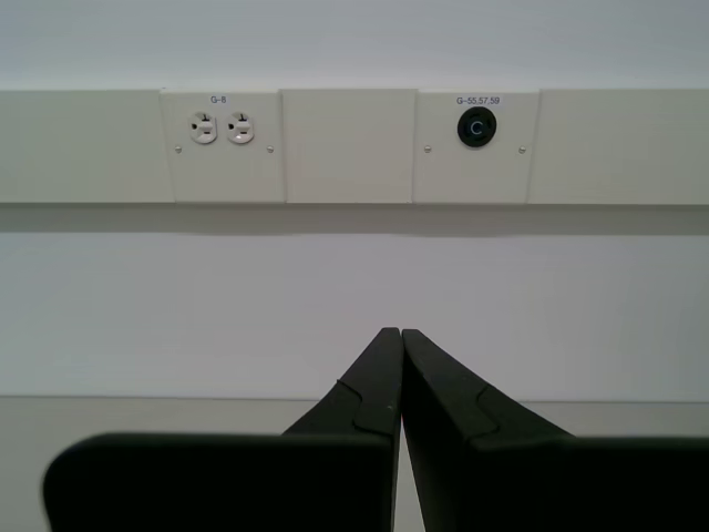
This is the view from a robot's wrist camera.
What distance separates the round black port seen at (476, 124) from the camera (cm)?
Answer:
44.2 cm.
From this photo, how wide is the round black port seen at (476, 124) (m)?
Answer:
0.040 m.
